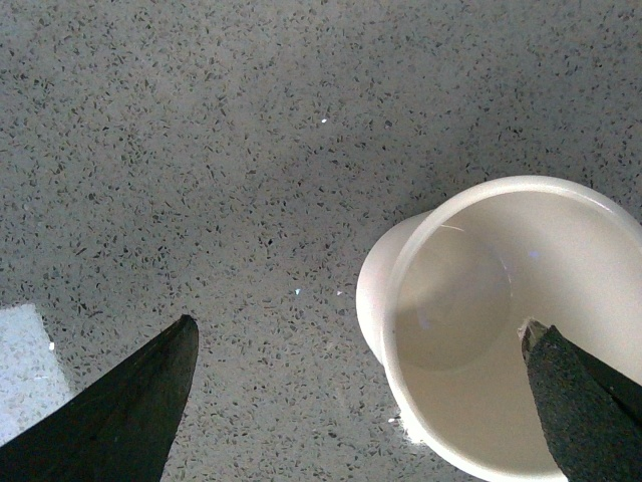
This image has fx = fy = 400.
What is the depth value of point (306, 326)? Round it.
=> 8 in
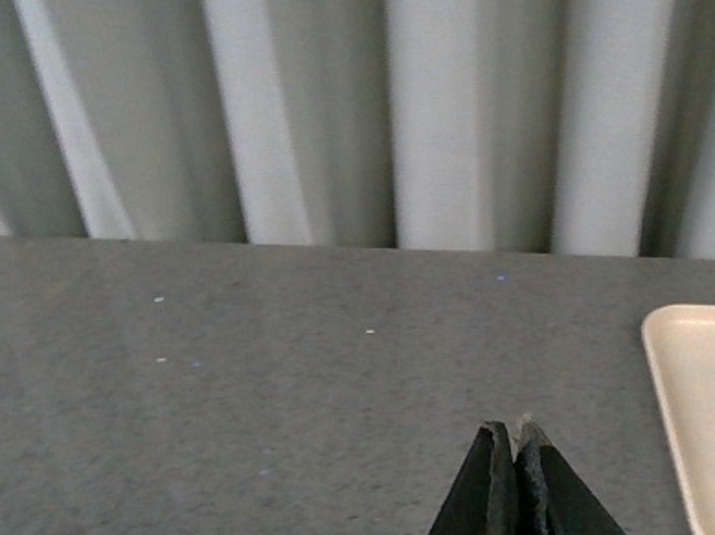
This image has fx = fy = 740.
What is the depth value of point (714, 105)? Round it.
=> 21 in
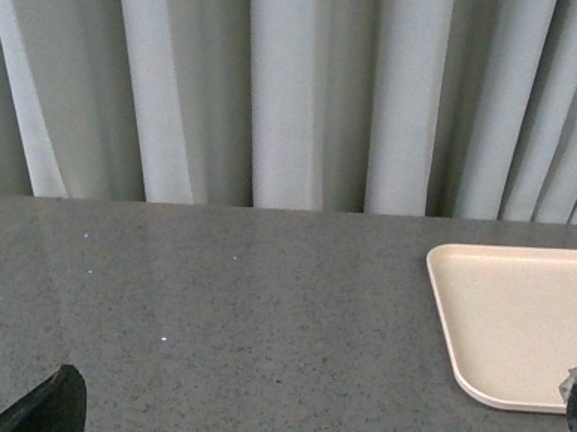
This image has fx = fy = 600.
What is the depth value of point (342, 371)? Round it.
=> 18 in
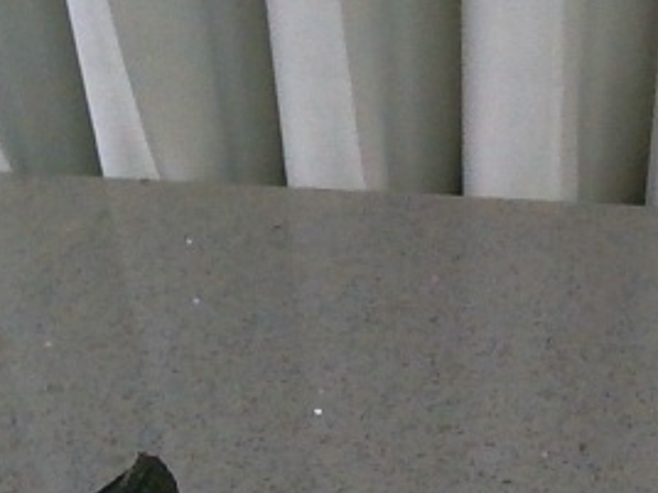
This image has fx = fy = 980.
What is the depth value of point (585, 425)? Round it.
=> 18 in
